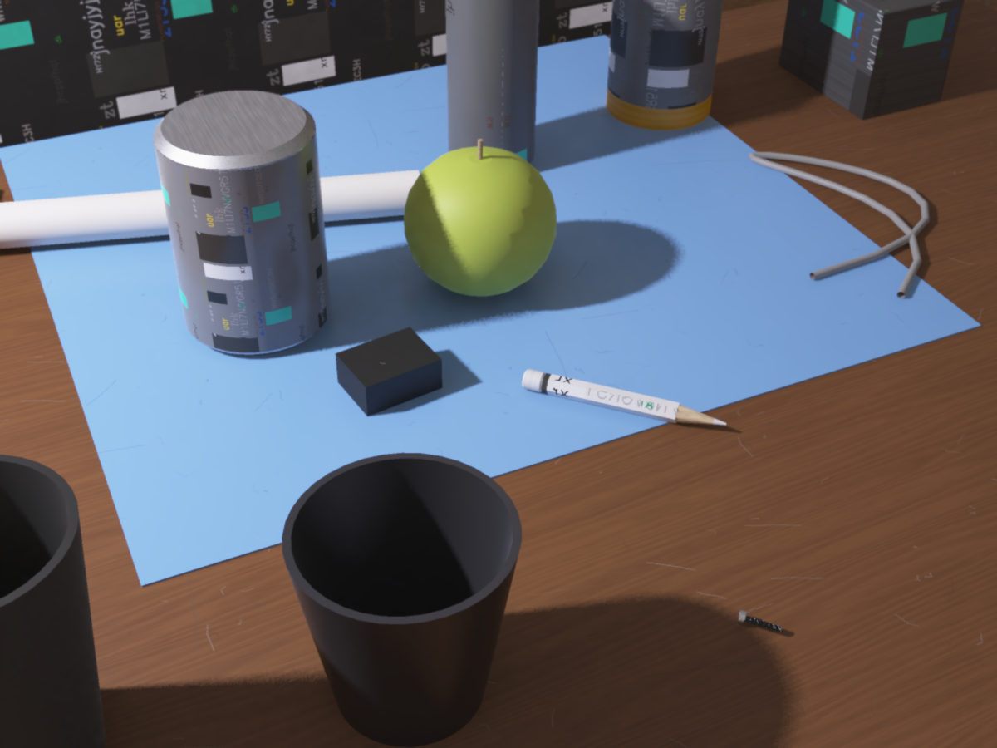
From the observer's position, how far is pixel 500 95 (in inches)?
28.86

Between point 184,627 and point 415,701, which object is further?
point 184,627

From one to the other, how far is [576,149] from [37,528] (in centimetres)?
47.0

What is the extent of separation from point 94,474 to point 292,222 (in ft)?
0.472

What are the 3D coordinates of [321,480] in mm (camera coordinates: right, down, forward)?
(-61, 37, 444)

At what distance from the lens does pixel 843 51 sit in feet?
2.738

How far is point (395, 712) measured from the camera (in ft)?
1.422

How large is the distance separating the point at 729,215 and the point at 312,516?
0.384 metres

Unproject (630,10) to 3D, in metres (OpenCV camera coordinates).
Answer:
(0.081, -0.223, 0.783)

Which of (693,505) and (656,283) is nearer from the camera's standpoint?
(693,505)

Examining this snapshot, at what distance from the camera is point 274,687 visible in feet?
1.546

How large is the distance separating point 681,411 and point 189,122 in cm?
26.2

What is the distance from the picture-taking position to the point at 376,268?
691 mm

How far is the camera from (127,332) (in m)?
0.643

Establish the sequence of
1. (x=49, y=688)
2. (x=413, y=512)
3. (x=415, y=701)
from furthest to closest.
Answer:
(x=413, y=512) → (x=415, y=701) → (x=49, y=688)

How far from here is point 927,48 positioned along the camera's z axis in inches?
32.51

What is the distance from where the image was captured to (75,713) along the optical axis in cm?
41.4
